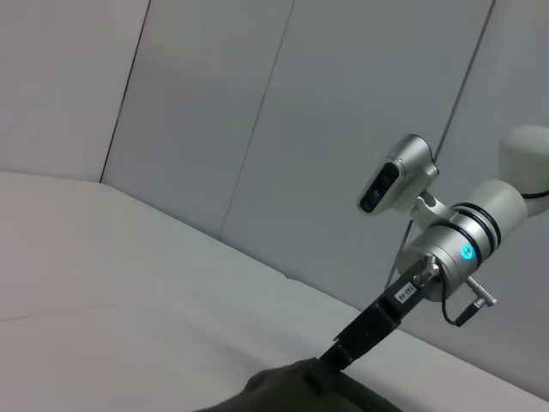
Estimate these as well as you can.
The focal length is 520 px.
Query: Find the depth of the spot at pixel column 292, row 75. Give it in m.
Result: 1.041
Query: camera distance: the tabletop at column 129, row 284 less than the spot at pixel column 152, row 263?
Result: yes
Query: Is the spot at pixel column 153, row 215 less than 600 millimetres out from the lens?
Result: no
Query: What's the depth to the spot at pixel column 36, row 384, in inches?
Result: 17.1
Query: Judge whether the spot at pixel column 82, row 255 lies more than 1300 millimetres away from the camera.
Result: no
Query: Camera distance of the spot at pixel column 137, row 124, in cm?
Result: 125.0
